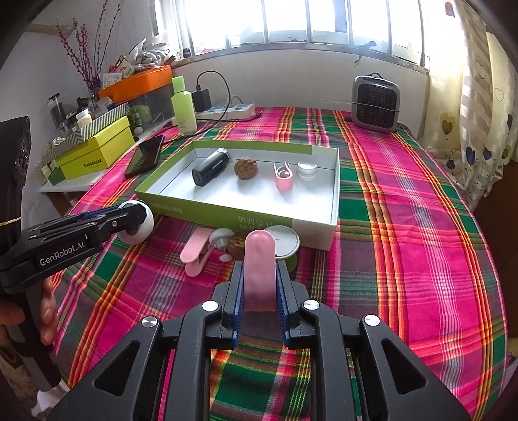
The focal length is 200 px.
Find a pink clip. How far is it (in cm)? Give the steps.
Pixel: (197, 246)
Edge pixels: (185, 243), (209, 256)
Apparent size = √((209 - 185)² + (256 - 243)²) = 27 px
True size ≈ 2.5 cm
Depth = focal length × true size / apparent size = 200 × 2.5 / 27 = 18.5 cm
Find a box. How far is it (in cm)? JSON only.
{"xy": [220, 196], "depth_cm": 25.0}
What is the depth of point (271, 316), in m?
0.142
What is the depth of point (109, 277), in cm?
17.6
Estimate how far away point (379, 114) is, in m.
0.346
